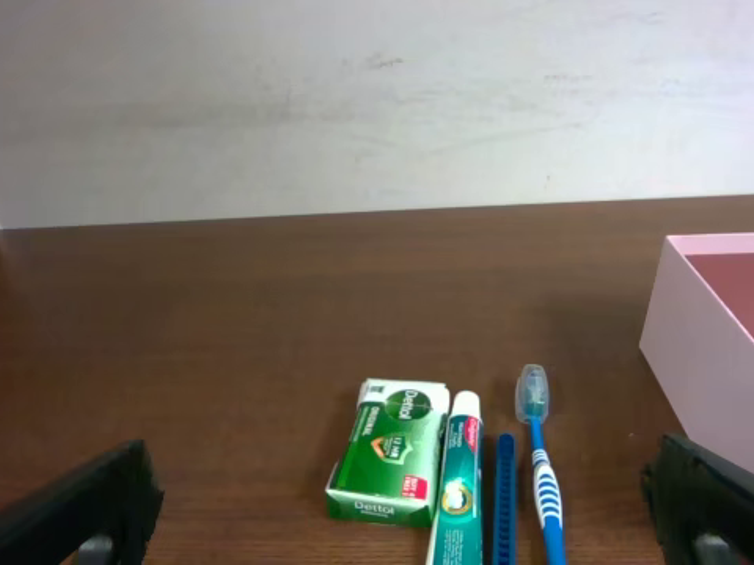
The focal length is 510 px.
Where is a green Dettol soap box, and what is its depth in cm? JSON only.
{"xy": [385, 473], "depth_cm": 26.7}
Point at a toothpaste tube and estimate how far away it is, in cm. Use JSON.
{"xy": [456, 540], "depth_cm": 24.7}
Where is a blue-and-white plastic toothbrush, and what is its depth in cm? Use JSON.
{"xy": [533, 385], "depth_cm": 32.5}
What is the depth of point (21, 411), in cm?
36.4
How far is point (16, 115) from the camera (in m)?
0.584
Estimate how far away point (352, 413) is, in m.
0.346
